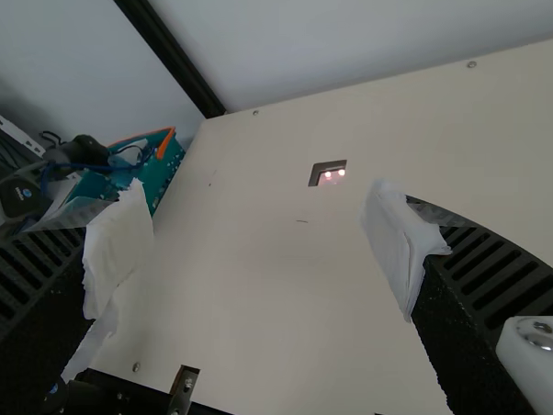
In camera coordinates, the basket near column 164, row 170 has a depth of 82 centimetres.
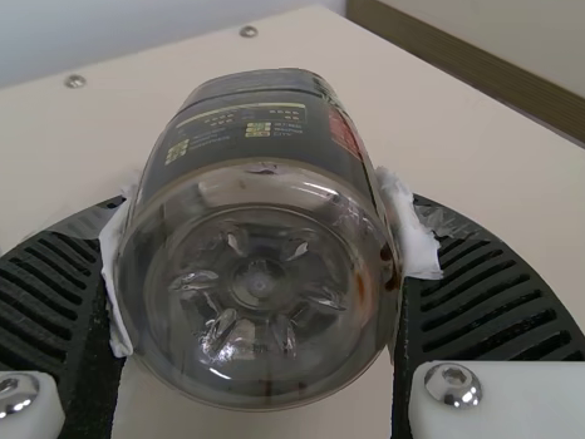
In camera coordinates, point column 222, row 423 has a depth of 17 centimetres.
